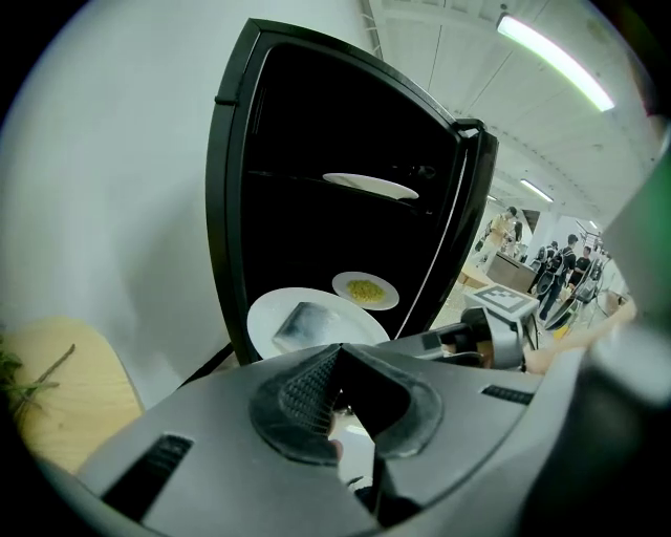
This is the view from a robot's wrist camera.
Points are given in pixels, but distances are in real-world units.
Please estimate how far the spot at (199,196) lies from the spot at (392,360).
Answer: 24.7 inches
What's the camera's distance to the spot at (464,153)?
Answer: 8.0 inches
Do you think the spot at (410,191) or the spot at (409,367) is closer to the camera?
Answer: the spot at (409,367)
How far would I have to move to get from the spot at (464,153) to the spot at (410,191) in a straight line?
Answer: 6.9 inches
Which one's nearer, the spot at (199,196) or the spot at (306,385)?
Answer: the spot at (306,385)
How far away from the viewer does the spot at (316,395) sit?
Answer: 3.0 inches
Could you estimate how far the spot at (392,360) is from the camera?
Answer: 3.1 inches
